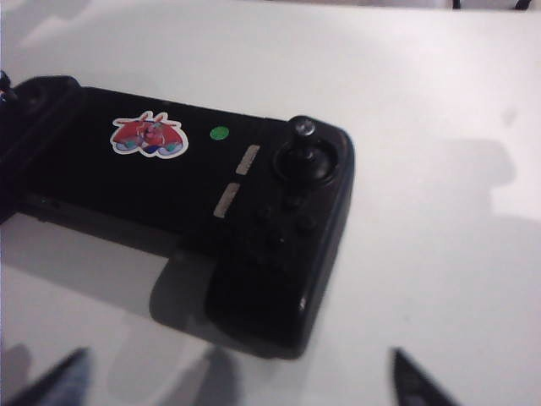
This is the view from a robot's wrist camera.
The arm's lateral step to align the jaws with the remote control is 5.2 cm left.
Pointing the fingers straight at the cartoon sticker calls for a shift of 6.1 cm left and 0.5 cm up.
Measured along the approach axis, the fingertips are short of the cartoon sticker by 12.9 cm.
Only counting the approach direction, the remote control is forward of the fingertip plane by 10.2 cm.
